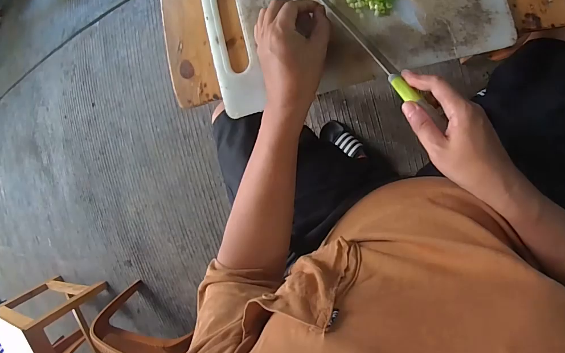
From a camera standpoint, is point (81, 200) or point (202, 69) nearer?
point (202, 69)

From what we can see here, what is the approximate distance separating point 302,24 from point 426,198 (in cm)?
25.0

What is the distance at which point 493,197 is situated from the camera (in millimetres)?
287

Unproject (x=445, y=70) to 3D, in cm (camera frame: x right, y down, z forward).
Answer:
(46.0, -30.2, 88.9)

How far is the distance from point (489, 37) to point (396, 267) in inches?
11.43

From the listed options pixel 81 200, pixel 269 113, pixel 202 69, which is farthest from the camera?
pixel 81 200

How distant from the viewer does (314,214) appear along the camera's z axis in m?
0.516

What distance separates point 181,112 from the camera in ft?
3.934

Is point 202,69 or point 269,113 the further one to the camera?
point 202,69

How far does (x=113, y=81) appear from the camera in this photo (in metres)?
1.303

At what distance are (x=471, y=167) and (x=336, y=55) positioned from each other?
21.7 cm

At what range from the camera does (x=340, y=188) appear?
20.50 inches

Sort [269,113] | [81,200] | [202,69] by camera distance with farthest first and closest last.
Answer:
[81,200]
[202,69]
[269,113]

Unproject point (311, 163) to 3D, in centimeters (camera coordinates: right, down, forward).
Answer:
(4.9, -2.1, 58.5)

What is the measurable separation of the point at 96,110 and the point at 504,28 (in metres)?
1.490

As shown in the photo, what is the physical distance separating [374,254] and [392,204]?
69 millimetres

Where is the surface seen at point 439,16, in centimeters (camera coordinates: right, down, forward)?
(18.3, -19.1, 35.6)

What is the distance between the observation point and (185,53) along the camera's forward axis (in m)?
0.494

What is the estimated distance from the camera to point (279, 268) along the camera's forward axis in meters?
0.424

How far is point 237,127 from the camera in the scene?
0.603 m

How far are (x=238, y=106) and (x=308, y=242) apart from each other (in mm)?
213

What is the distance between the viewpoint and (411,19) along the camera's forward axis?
0.369 m
